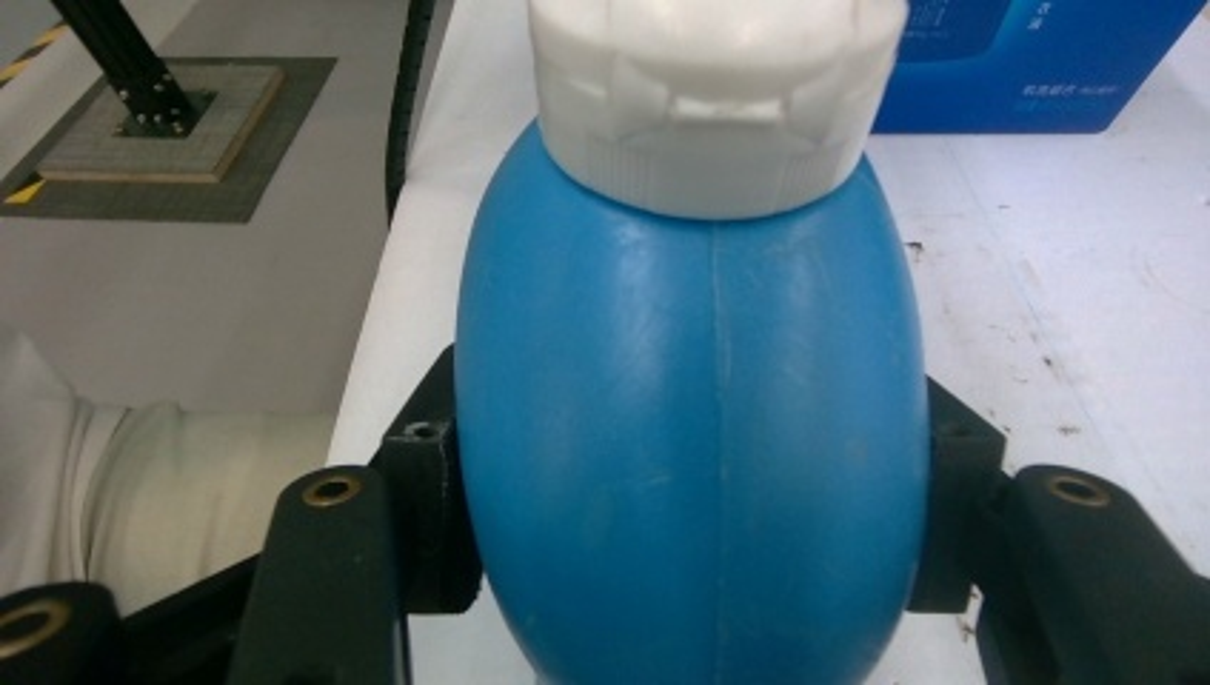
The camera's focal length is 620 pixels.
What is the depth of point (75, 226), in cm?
119.6
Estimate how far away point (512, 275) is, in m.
0.069
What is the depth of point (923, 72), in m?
0.313
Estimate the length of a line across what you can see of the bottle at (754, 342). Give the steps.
Real size ≈ 5.3 cm
Edge pixels: (458, 342), (920, 342)
Size in the image = 920 − 458 = 462 px
